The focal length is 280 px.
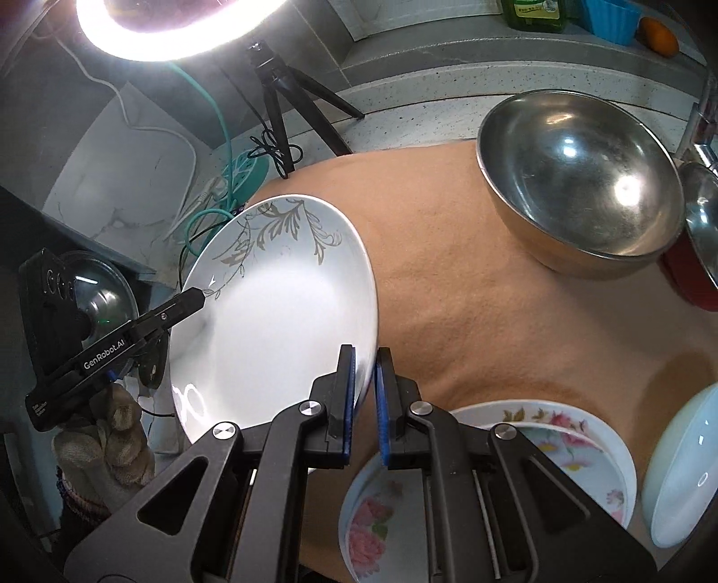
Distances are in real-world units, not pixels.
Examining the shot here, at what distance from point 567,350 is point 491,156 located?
0.132 meters

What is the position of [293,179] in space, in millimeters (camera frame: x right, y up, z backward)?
(-83, 130, -319)

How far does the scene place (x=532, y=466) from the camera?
4.9cm

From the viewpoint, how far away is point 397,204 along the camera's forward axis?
0.236m

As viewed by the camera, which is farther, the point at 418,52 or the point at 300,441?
the point at 418,52

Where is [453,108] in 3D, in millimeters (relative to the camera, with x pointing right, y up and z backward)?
(123, 232, -296)

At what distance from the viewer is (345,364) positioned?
0.101 meters

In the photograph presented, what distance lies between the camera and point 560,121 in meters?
0.135

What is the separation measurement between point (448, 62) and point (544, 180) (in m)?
0.237

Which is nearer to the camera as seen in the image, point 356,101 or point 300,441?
point 300,441

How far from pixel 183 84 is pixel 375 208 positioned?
44.3cm

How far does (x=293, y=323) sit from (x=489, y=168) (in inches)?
5.80

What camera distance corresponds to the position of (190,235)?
1.533 ft

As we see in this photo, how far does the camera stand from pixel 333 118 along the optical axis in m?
0.383

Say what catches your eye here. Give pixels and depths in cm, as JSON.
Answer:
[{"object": "steel bowl", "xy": [579, 180], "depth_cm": 14.2}]

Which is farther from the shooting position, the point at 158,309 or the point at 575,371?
the point at 158,309

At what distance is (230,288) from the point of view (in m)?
0.196

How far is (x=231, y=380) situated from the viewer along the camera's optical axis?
0.550ft
